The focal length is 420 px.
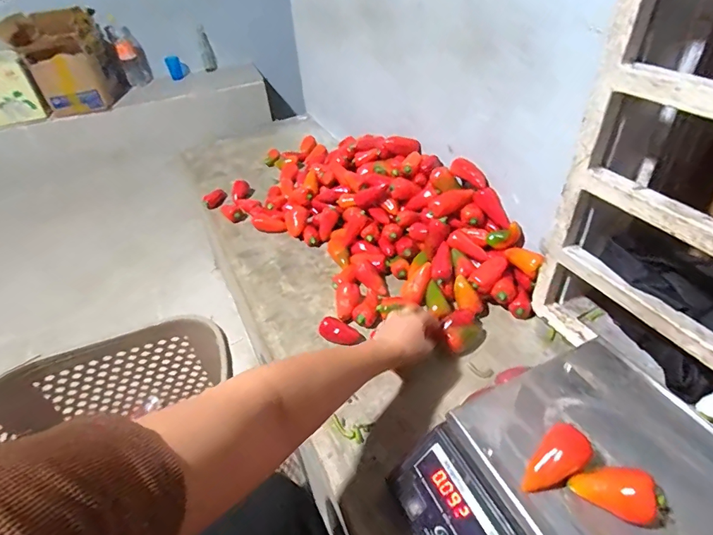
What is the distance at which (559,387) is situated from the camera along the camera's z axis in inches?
18.13

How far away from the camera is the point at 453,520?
423 mm

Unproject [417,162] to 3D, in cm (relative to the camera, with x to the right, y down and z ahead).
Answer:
(11.6, -19.8, 80.2)

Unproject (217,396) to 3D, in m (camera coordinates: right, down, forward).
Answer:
(-0.107, 0.099, 0.326)

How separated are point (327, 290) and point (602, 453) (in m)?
0.469

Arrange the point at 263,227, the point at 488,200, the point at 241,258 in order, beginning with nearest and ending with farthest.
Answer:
the point at 488,200
the point at 241,258
the point at 263,227

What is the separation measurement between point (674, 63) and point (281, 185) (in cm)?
77.7

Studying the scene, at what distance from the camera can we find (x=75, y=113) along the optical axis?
6.369 ft

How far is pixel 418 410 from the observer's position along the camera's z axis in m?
0.601

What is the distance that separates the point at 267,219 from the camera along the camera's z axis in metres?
0.929

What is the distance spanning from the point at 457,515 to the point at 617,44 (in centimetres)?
50.2

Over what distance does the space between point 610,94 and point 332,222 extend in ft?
1.733

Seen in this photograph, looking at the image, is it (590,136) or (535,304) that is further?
(535,304)

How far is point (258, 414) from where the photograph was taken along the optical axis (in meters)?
0.327

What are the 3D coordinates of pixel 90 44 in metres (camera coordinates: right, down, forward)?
(-1.170, -0.981, 1.860)

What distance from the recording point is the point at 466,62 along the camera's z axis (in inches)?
27.22

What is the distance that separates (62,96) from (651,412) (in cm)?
233.9

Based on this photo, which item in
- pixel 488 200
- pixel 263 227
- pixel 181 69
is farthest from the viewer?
pixel 181 69

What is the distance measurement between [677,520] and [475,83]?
0.624 meters

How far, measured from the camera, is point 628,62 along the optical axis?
441 mm

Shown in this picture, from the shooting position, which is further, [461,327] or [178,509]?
[461,327]

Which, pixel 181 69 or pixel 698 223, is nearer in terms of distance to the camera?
pixel 698 223

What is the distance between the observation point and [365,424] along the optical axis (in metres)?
0.566
